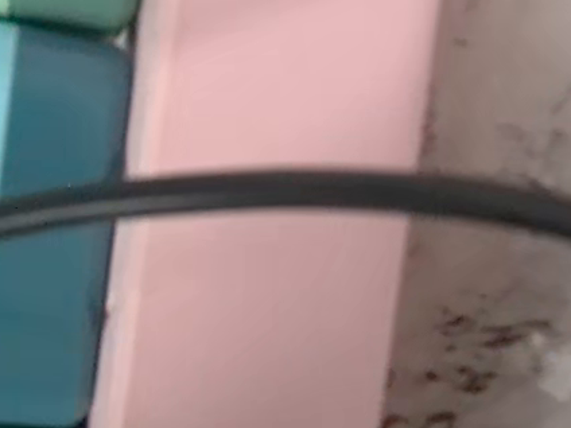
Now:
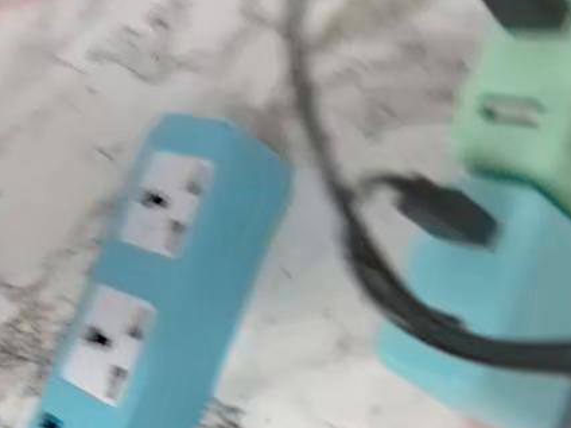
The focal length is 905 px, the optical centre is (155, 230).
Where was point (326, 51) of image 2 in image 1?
out of view
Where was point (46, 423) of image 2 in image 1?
out of view
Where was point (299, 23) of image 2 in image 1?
out of view
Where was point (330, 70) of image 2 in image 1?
out of view
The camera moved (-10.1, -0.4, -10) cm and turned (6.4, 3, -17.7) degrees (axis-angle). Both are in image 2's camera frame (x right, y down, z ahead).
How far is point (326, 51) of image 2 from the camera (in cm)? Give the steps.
Same point in image 1: out of view, so can't triangulate
Estimated depth ~ 32.4 cm
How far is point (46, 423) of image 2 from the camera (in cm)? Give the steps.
Same point in image 1: out of view, so can't triangulate
Estimated depth ~ 31.6 cm
